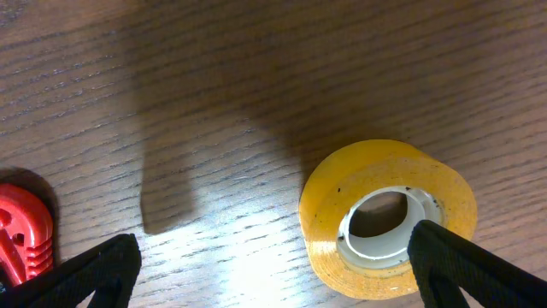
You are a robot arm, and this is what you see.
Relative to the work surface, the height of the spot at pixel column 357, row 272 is 1.7 centimeters.
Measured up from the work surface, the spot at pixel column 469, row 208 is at 1.7 centimeters.
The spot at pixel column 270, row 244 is 0.0 centimeters above the work surface.
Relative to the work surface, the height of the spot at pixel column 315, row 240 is 1.8 centimeters.
